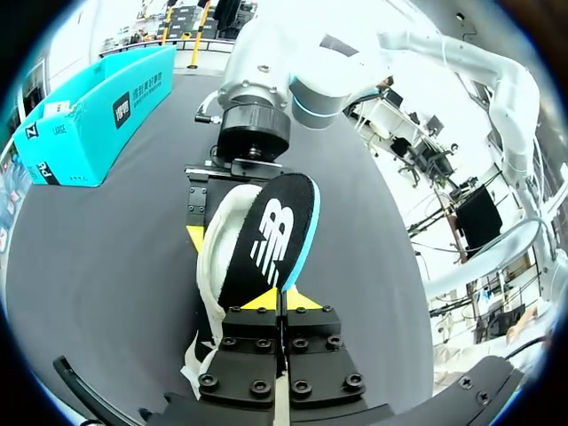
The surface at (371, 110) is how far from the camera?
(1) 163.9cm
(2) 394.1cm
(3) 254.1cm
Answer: 3
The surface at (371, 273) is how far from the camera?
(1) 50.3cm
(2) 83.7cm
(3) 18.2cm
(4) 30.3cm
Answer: 4
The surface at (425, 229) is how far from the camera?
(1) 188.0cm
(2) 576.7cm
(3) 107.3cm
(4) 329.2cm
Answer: 3
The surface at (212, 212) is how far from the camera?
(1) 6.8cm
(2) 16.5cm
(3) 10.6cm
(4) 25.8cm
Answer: 4
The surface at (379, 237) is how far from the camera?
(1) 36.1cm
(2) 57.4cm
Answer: 1
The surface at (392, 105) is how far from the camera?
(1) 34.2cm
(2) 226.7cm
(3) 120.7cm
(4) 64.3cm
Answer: 2
